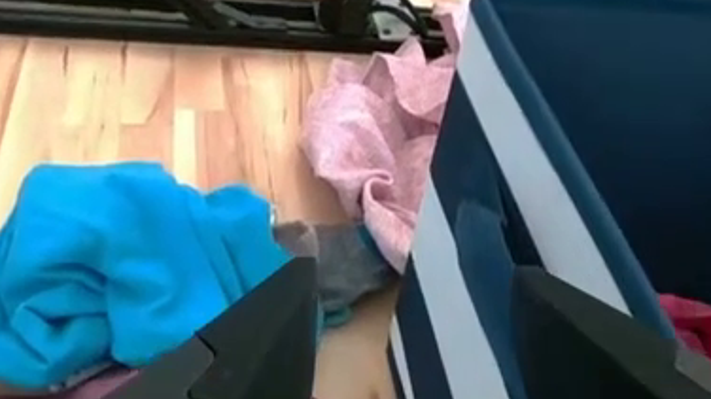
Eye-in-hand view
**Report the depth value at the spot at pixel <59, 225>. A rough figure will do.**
343 millimeters

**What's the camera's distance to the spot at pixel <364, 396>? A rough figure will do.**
405 millimeters

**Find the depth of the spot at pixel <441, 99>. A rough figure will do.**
542 millimeters

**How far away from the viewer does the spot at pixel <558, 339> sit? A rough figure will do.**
86 millimeters

